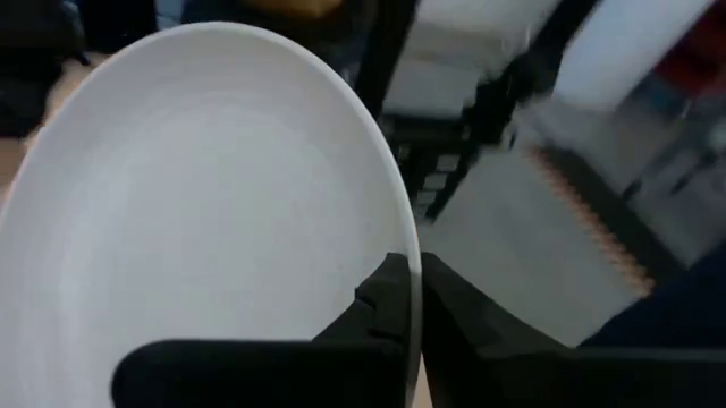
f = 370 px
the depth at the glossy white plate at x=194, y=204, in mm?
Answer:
144 millimeters.
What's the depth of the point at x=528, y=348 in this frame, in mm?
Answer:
The depth is 56 millimeters.
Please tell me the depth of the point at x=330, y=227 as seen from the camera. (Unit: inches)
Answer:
The point at x=330, y=227 sits about 5.1 inches away.
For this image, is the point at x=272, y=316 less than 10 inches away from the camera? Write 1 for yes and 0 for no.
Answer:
1
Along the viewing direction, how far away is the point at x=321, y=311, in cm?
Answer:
Close to 13.1 centimeters.
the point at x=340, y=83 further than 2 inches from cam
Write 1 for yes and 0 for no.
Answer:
1
